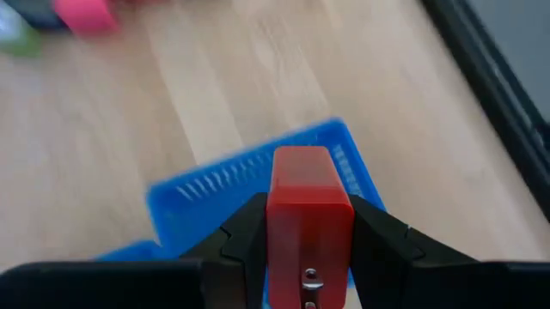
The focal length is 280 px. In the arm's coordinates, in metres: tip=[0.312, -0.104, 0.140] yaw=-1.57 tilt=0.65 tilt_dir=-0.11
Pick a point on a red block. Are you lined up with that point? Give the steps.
Red block: pixel (307, 199)
Going straight down, the gripper lands at: (303, 203)
Offset right in the image ~ -0.003 m
Offset up in the image ~ -0.002 m
Image right, in the arm's axes = (cos(yaw), sin(yaw)) = (cos(-1.57), sin(-1.57)) = (0.001, -1.000)
Image up, in the arm's axes = (-sin(yaw), cos(yaw)) = (1.000, 0.001)
Move = offset right * image right + offset up * image up = -0.003 * (0.001, -1.000) + (-0.002) * (1.000, 0.001) = (-0.002, 0.003) m
Target = tip + move = (0.312, -0.104) + (-0.002, 0.003) = (0.310, -0.101) m
Length of the move = sqrt((-0.002)**2 + 0.003**2) = 0.004 m
Lined up (within 0.02 m)? 0.004 < 0.02, so yes
